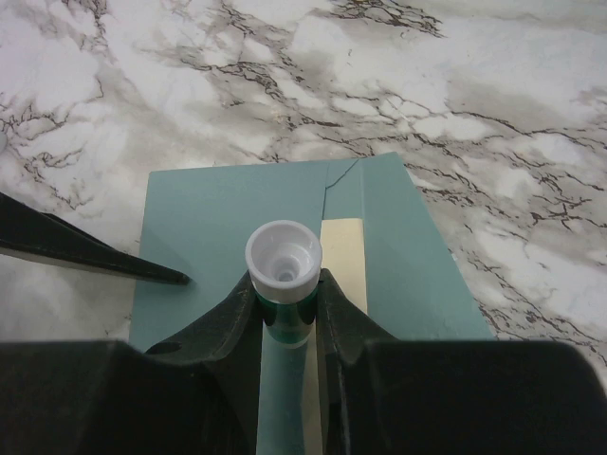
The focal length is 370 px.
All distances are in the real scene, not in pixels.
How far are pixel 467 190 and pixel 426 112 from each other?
45mm

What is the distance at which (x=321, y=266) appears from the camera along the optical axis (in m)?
0.169

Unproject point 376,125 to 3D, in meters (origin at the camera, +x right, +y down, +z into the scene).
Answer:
(0.035, -0.052, 0.185)

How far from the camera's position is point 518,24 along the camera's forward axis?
190 millimetres

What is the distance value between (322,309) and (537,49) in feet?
0.580

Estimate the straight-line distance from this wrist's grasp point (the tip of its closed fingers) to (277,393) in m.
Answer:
0.050

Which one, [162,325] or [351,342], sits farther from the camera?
[162,325]

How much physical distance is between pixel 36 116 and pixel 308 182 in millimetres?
172

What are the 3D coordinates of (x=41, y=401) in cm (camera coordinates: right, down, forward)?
(-2.2, 1.5, 3.1)

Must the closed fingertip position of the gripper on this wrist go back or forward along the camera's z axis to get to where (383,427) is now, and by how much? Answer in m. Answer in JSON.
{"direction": "back", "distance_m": 0.109}

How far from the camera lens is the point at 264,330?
0.539ft

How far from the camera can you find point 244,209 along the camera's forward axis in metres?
0.182

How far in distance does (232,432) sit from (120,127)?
18.4 centimetres

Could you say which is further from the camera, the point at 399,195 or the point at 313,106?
the point at 313,106

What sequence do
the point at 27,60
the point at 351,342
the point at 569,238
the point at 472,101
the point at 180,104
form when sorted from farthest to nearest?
the point at 27,60 → the point at 180,104 → the point at 472,101 → the point at 569,238 → the point at 351,342

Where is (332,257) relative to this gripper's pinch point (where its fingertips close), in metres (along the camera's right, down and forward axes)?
(0.018, -0.007, 0.020)

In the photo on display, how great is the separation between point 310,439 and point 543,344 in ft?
0.453

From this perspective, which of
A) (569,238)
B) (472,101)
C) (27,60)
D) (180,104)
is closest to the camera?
(569,238)

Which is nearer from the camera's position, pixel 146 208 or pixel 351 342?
pixel 351 342

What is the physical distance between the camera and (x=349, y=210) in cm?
17.5

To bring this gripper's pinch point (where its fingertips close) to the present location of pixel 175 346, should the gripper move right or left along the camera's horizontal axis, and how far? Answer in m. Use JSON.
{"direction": "left", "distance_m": 0.021}

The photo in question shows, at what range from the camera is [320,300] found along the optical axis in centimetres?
11.8

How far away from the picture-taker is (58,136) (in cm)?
21.2

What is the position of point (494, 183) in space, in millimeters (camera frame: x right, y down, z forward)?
(86, -21, 169)

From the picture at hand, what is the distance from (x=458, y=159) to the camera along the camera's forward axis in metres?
0.174

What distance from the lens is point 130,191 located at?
0.195 meters

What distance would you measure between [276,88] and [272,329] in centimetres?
13.0
